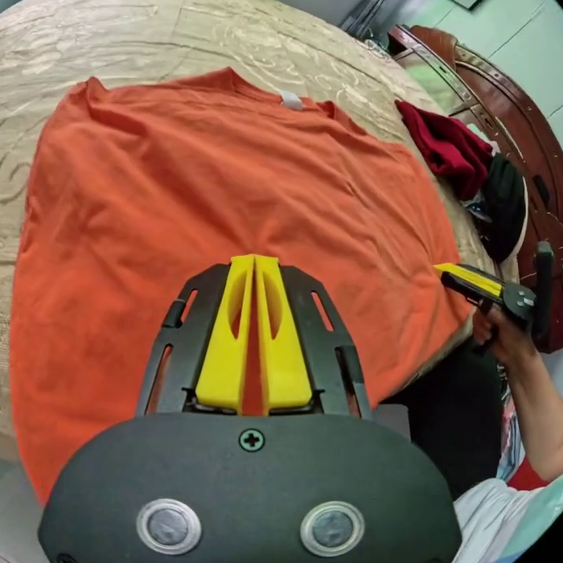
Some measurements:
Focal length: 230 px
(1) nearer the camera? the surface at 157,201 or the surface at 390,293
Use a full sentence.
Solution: Of the surface at 157,201 and the surface at 390,293, the camera is closer to the surface at 157,201.
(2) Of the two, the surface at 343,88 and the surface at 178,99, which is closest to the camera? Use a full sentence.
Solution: From the camera's viewpoint, the closer of the surface at 343,88 and the surface at 178,99 is the surface at 178,99.
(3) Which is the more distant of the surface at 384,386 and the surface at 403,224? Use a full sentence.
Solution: Of the surface at 384,386 and the surface at 403,224, the camera is farther from the surface at 403,224.
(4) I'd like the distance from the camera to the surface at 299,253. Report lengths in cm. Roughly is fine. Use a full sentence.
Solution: The surface at 299,253 lies at roughly 22 cm from the camera.
